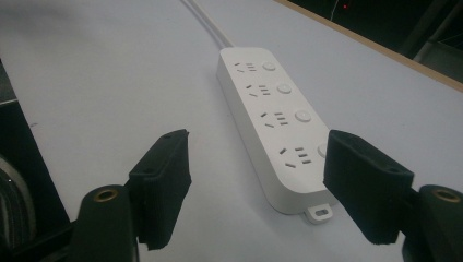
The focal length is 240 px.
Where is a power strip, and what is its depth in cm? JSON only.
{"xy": [282, 128], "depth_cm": 20.1}
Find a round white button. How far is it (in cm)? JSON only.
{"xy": [303, 116], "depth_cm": 21.3}
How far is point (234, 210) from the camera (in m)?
0.177
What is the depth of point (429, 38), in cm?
133.4
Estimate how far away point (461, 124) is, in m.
0.301
